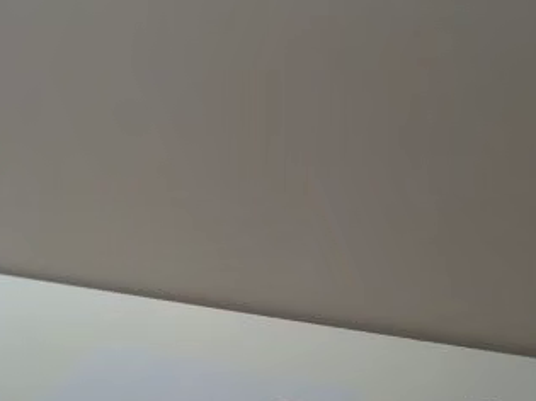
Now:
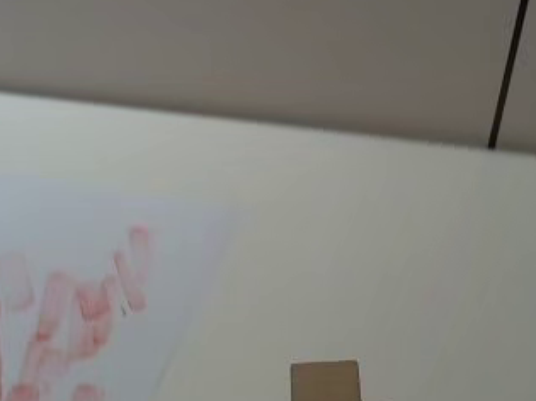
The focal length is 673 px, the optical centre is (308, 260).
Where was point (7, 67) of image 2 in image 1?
[189, 284]
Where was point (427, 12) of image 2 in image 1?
[496, 259]
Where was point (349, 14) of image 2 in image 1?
[440, 259]
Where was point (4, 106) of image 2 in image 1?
[185, 311]
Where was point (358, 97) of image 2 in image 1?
[445, 316]
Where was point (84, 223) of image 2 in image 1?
[248, 396]
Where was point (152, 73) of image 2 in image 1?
[294, 293]
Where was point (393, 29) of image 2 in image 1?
[472, 270]
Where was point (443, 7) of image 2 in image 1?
[507, 256]
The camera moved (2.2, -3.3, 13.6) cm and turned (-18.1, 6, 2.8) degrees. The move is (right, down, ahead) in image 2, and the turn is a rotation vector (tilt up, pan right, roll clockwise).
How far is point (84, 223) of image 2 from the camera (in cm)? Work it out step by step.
Match in image 1: (248, 396)
Lens distortion: small
Corrected for the turn = (248, 396) rotated by (18.1, -6, -2.8) degrees = (178, 186)
Shift in x = 178 - 84 = 94 px
Pixels from centre = 178 - 308 = -130 px
Depth = (focal length * move right - pixels from centre * move ahead) / shift = (673 * 2.2 - (-130) * 13.6) / 94 = (1480.6 - (-1768)) / 94 = 3248.6 / 94 = 34.6 cm
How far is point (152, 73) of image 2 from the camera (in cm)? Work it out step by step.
Match in image 1: (294, 293)
Lens distortion: small
Corrected for the turn = (294, 293) rotated by (18.1, -6, -2.8) degrees = (217, 78)
Shift in x = 217 - 152 = 65 px
Pixels from centre = 217 - 308 = -91 px
Depth = (focal length * move right - pixels from centre * move ahead) / shift = (673 * 2.2 - (-91) * 13.6) / 65 = (1480.6 - (-1237.6)) / 65 = 2718.2 / 65 = 41.8 cm
